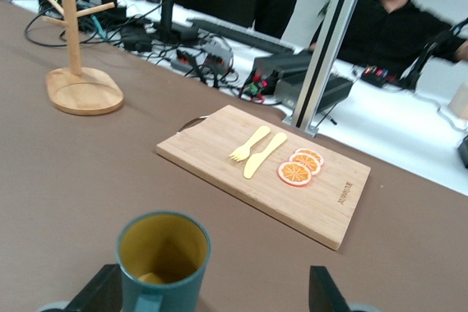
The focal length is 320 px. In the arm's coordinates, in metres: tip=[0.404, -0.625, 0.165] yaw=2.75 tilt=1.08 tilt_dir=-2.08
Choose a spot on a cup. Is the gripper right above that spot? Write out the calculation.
Cup: at (164, 273)
Spot straight below the gripper: below the picture
Error right in the picture: about -0.038 m
Error up in the picture: about 0.129 m
Picture right, in the arm's axes = (cos(yaw), sin(yaw)) = (cos(2.75), sin(2.75)) = (-0.924, 0.382)
Picture up, in the arm's axes = (-sin(yaw), cos(yaw)) = (-0.382, -0.924)
Move = error right * picture right + error up * picture up = -0.038 * (-0.924, 0.382) + 0.129 * (-0.382, -0.924) = (-0.014, -0.134) m
Goal = tip + move = (0.404, -0.625) + (-0.014, -0.134) = (0.390, -0.759) m
Length of the move = sqrt((-0.014)^2 + (-0.134)^2) = 0.135 m
Lined up (within 0.02 m)? 0.135 >= 0.02, so no
